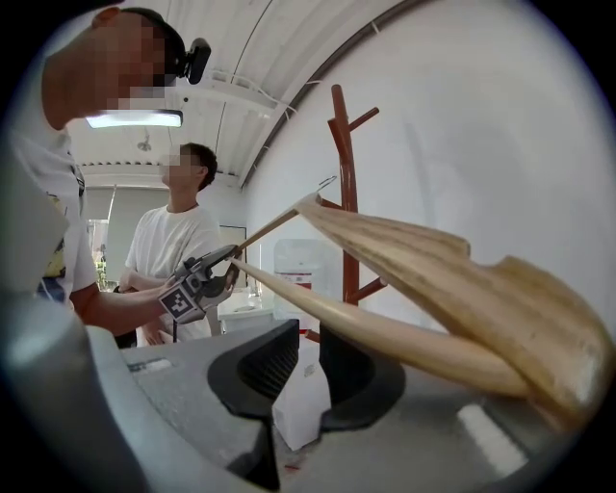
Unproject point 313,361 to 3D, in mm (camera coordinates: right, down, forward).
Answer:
(12, 509, 543)

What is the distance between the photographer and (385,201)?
49.0 centimetres

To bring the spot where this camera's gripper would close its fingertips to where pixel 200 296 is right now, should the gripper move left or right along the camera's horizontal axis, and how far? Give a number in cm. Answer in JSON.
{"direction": "left", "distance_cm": 18.7}

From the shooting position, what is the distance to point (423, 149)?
1.189 ft

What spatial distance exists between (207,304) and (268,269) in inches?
50.50

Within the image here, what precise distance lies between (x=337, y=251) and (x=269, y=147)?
191.3 cm

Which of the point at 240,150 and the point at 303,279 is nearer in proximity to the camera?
the point at 303,279

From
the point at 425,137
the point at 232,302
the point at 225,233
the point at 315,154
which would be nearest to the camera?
the point at 425,137

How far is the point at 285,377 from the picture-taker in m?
0.082

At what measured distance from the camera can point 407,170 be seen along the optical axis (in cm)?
41.6

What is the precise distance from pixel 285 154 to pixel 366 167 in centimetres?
106.0

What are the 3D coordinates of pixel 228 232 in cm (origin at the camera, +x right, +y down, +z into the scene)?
(-154.2, -26.1, 251.6)

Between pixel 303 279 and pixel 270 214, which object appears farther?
pixel 270 214

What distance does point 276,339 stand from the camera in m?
0.078

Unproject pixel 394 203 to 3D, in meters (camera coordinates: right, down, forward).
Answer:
(0.297, -0.152, 0.464)

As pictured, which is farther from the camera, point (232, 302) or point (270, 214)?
point (270, 214)

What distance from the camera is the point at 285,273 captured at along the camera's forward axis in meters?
0.605

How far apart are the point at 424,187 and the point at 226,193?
133.28 inches

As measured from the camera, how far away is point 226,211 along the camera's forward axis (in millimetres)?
2717

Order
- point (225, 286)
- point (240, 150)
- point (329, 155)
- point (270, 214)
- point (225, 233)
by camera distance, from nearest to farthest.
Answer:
point (225, 286)
point (329, 155)
point (270, 214)
point (240, 150)
point (225, 233)

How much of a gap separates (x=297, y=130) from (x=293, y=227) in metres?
0.925

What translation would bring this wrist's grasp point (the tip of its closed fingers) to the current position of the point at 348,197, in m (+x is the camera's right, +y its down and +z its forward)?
(0.083, -0.149, 0.166)

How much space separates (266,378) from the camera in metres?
0.065

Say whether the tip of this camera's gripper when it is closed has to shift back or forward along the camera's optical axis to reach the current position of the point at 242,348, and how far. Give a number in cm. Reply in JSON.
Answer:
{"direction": "back", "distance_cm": 4.7}

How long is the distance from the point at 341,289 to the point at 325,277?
9.1cm

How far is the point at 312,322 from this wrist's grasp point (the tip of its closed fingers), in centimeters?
58.3

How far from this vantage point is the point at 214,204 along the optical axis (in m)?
2.622
